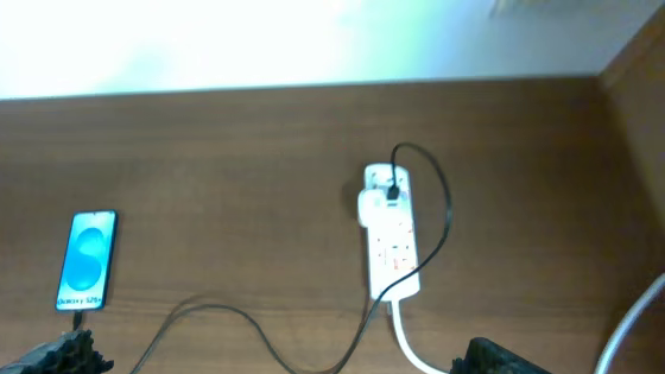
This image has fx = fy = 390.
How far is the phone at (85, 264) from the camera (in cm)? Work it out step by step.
Real size ≈ 15.8 cm
Edges: (79, 309), (94, 211)
Apparent size = √((94 − 79)² + (309 − 211)²) = 99 px
Distance from the camera = focal length × real size / apparent size = 390 × 15.8 / 99 = 62.2 cm
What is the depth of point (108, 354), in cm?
54.0
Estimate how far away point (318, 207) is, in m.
0.613
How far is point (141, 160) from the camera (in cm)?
67.5
